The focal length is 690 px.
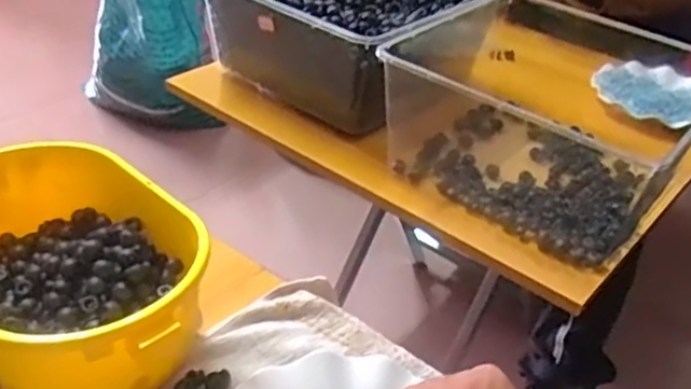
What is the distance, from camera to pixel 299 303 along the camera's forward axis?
0.58m

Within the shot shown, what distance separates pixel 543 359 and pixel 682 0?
0.65 meters

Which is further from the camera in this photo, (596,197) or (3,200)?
(596,197)

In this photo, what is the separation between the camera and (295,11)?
0.77 meters

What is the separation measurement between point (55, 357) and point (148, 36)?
4.108 feet

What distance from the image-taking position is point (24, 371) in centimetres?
42.5

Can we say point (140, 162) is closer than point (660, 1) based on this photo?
No

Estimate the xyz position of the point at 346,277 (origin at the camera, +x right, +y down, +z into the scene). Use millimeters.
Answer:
(2, 144, 1205)

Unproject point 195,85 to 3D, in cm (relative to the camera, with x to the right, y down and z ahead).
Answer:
(-20.5, -14.9, 94.2)

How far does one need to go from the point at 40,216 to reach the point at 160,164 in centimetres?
124.1

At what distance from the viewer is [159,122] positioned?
1765mm

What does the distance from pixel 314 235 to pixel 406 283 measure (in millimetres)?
420

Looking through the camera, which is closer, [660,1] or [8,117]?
[660,1]

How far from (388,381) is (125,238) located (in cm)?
22.3

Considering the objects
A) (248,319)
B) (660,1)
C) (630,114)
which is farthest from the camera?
(660,1)

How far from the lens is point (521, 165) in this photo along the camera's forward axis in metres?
0.82

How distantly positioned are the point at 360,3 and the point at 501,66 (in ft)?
0.85

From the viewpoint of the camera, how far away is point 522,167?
81.9 centimetres

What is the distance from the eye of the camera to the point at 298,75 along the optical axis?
84.3 centimetres

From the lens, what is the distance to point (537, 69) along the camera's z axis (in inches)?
41.33

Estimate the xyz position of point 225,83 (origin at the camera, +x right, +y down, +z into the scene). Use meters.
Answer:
(-0.164, -0.152, 0.947)

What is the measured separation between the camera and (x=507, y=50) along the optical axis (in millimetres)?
1089

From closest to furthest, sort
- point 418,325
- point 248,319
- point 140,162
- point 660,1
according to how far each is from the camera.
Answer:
point 248,319 < point 660,1 < point 418,325 < point 140,162
